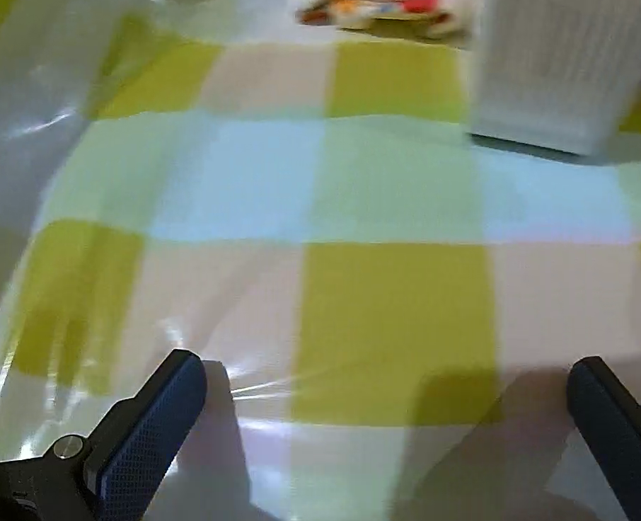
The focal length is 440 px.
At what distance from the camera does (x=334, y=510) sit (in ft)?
0.32

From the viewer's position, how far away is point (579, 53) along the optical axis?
0.11m

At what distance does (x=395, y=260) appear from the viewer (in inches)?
5.17

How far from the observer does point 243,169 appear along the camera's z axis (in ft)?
0.51

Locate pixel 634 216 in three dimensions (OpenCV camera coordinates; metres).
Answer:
(0.112, -0.014, 0.128)

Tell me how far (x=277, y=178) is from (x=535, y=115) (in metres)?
0.10

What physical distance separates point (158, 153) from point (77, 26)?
0.254 ft

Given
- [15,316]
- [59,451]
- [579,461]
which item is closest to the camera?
[59,451]

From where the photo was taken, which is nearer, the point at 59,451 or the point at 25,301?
the point at 59,451

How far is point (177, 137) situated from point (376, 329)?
0.11m

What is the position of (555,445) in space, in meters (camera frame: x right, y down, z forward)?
(0.060, 0.051, 0.097)

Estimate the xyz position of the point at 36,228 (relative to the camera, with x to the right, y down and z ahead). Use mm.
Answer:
(-114, -10, 148)

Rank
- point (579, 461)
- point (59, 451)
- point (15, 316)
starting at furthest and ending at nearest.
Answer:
point (15, 316), point (579, 461), point (59, 451)

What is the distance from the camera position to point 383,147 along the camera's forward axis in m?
0.15

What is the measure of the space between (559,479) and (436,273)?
7.0 cm

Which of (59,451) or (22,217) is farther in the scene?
(22,217)

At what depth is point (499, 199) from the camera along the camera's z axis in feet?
0.45

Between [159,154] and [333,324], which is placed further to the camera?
[159,154]

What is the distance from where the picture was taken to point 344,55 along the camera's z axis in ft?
0.61

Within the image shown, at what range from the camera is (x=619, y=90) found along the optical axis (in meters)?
0.12

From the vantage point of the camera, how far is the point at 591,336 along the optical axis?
110 millimetres

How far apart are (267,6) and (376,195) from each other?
14.1 cm

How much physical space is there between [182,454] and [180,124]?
0.411ft
